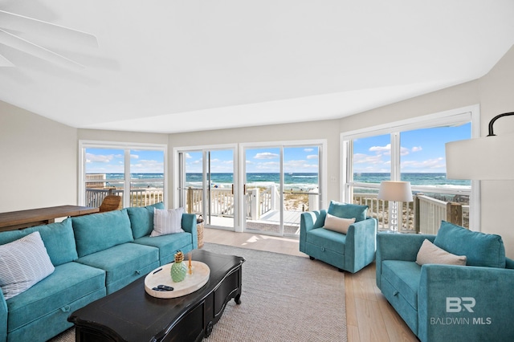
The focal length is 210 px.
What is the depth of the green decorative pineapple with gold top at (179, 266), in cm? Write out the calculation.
Edges: (179, 250), (179, 282)
Real size ≈ 26.5 cm
Size in the image = 282 - 250 = 32 px
Distance = focal length × real size / size in the image = 210 × 26.5 / 32 = 173.9 cm
